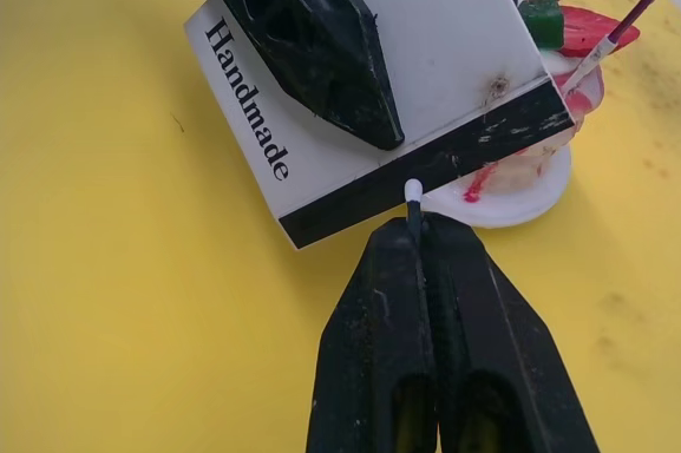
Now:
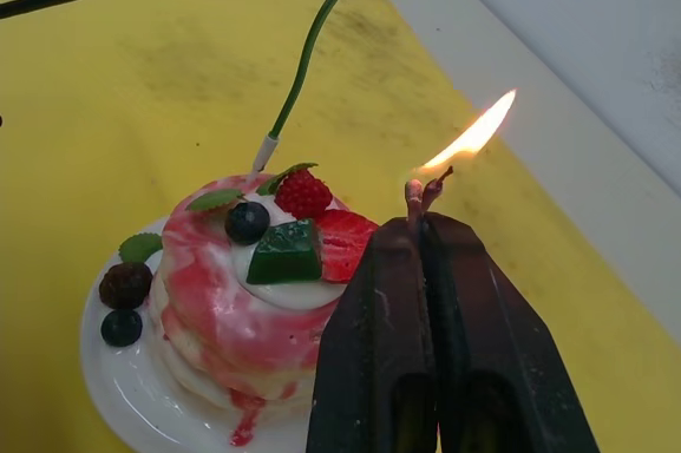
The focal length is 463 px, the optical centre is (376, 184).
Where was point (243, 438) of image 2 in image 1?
[472, 198]
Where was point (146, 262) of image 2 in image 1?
hidden
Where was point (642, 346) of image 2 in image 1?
out of view
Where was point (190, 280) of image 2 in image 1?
hidden
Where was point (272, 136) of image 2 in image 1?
out of view
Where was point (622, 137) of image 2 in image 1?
out of view
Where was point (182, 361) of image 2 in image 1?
hidden
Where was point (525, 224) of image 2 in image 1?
out of view
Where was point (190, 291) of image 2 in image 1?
hidden
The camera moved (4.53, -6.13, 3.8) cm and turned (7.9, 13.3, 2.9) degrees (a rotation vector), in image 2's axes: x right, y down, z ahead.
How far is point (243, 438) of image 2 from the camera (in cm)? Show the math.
Match in image 1: (472, 198)
Lens distortion: small
Corrected for the turn = (472, 198) rotated by (-7.9, -13.3, -2.9) degrees = (366, 260)
Parallax in y = 260 - 438 = -178 px
Pixels from centre = 260 - 184 = 76 px
Depth = (focal length × move down - pixels from centre × move ahead) / parallax = (463 × (-6.13) - 76 × 3.8) / (-178) = (-2838.19 - 288.8) / (-178) = -3126.99 / (-178) = 17.6 cm
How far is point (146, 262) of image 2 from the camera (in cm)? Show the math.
Match in image 1: hidden, so can't triangulate
Depth ≈ 19.7 cm
